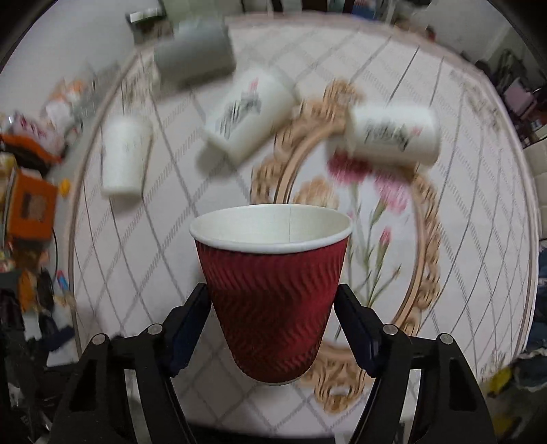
Verify: the clamped red cup at x=272, y=290 has smaller depth from the camera than the surface at x=185, y=141. If it isn't there, say "missing". yes
